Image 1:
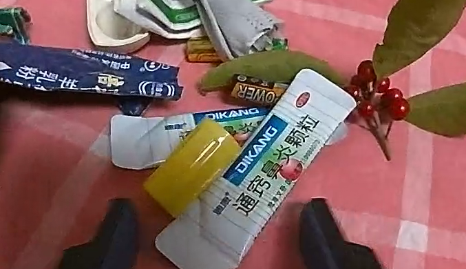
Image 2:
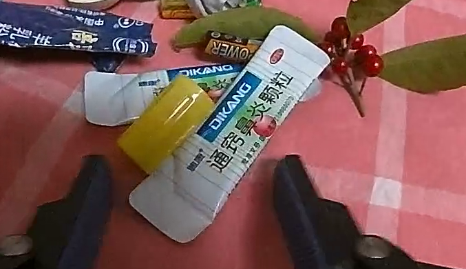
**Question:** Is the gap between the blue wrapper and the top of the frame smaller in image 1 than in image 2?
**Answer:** No.

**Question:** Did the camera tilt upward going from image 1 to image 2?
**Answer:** No.

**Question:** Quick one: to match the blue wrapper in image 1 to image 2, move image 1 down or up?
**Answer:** Up.

